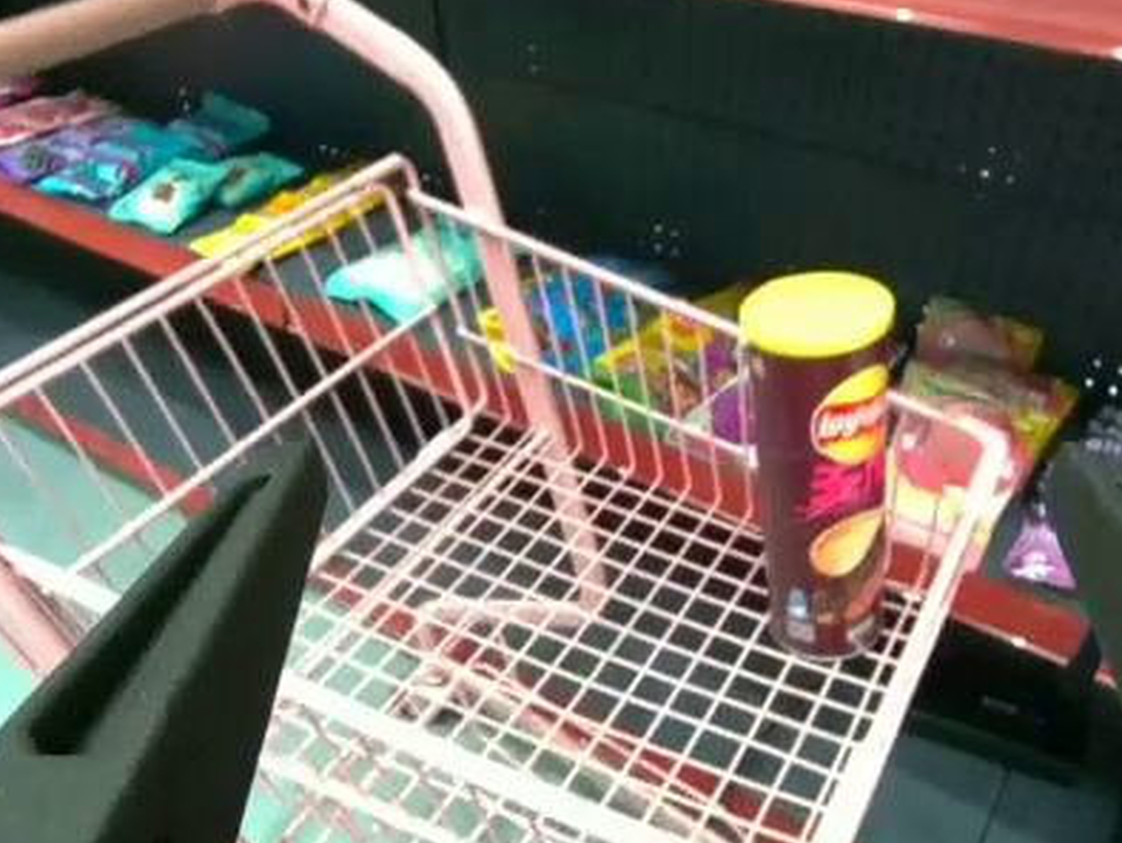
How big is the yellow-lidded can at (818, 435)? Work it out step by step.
Actual size ≈ 20.9 cm
Opposite edges: (818, 271), (818, 656)
Apparent size = 656 - 271 = 385 px
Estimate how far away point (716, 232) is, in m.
0.99
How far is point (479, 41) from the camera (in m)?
1.00
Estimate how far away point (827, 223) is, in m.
0.92
